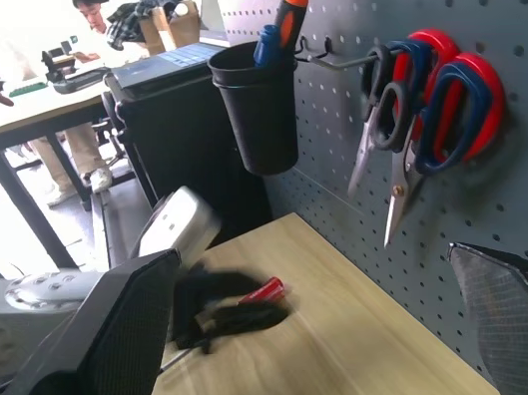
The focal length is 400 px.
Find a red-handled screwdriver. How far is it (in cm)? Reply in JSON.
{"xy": [291, 11], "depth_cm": 31.3}
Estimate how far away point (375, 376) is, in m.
0.366
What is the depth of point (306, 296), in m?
0.477
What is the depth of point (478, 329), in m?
0.094
